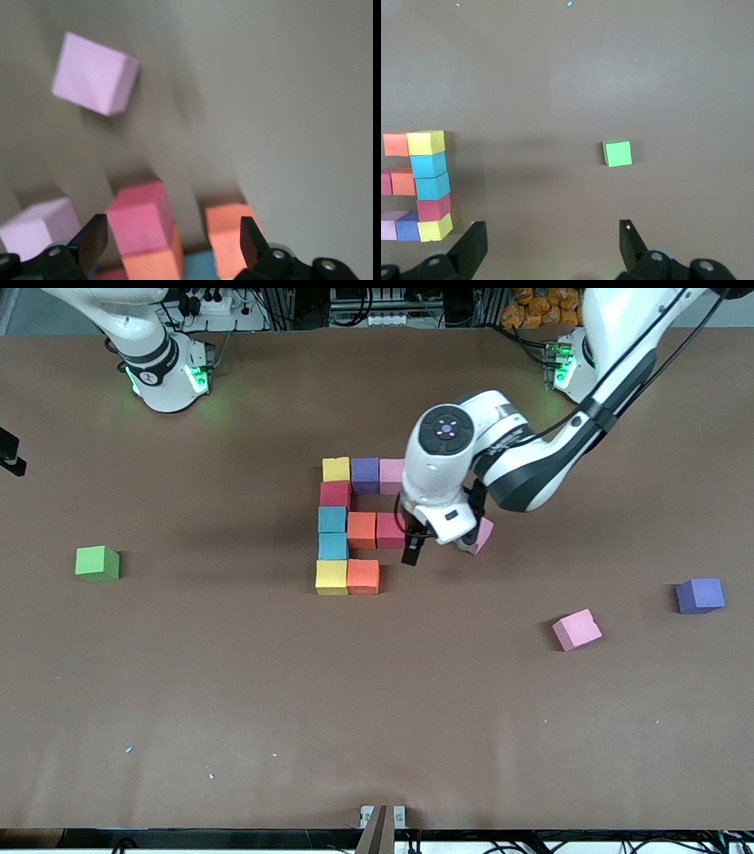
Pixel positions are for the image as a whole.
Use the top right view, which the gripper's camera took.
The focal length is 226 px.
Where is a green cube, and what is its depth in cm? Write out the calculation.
Pixel: (617, 153)
Edges: (615, 140), (619, 166)
Span in the image = sqrt((619 - 615)^2 + (166 - 140)^2) = 26 px
True span: about 6.5 cm
Distance = focal length * true span / span in the image = 226 * 6.5 / 26 = 56.5 cm
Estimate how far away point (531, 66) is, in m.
0.595
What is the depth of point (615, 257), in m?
0.675
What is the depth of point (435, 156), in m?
0.599
